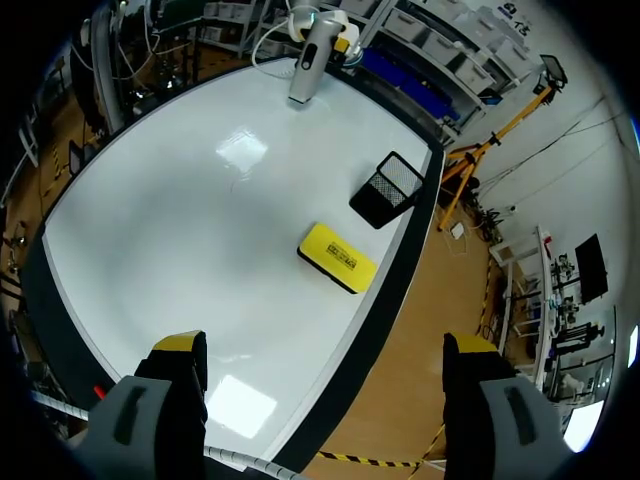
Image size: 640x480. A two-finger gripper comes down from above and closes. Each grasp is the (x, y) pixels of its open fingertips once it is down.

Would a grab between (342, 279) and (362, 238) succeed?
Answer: No

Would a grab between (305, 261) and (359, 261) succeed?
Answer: No

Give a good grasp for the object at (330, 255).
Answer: [[336, 300], [364, 251]]

